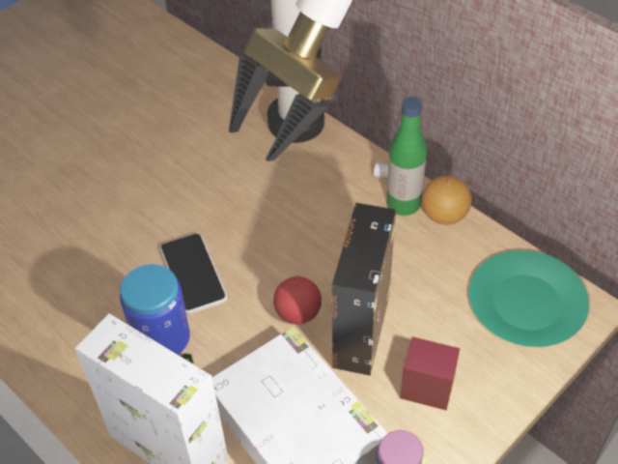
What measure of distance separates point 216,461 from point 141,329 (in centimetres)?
22.1

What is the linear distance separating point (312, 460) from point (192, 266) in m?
0.421

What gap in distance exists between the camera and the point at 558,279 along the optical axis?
145.8cm

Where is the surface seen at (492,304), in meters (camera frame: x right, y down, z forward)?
(0.289, 0.114, 1.436)

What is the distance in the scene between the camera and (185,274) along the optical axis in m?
1.485

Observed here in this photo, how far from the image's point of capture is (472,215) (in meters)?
1.561

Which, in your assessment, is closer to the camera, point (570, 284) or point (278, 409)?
point (278, 409)

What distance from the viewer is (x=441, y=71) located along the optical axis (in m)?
1.729

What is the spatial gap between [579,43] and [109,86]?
2.920 ft

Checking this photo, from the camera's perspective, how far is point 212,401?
44.94 inches

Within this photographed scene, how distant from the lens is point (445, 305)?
56.80 inches

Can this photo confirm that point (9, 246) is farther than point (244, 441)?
Yes

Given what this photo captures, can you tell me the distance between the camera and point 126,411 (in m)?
1.184

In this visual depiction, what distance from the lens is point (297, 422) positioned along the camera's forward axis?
4.105 feet

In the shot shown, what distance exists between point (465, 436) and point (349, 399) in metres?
0.178

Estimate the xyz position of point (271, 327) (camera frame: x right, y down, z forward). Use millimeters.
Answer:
(-58, 148, 1425)

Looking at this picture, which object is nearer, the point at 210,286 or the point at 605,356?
the point at 210,286
